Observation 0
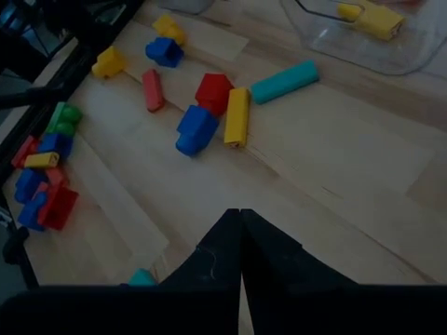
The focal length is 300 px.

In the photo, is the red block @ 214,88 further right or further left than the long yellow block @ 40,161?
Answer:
right
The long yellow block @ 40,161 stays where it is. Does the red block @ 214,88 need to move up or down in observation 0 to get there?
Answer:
down
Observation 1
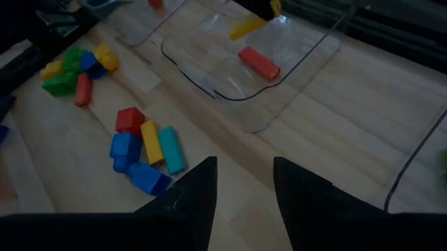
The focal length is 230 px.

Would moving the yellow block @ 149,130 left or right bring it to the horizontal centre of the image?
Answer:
right
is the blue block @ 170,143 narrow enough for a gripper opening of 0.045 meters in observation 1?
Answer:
Yep
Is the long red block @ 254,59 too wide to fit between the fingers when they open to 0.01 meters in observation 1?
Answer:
Yep
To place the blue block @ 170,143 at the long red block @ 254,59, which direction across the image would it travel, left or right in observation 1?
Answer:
right
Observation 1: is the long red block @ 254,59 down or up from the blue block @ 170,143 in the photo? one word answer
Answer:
up
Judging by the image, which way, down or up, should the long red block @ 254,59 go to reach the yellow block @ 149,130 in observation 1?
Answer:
down
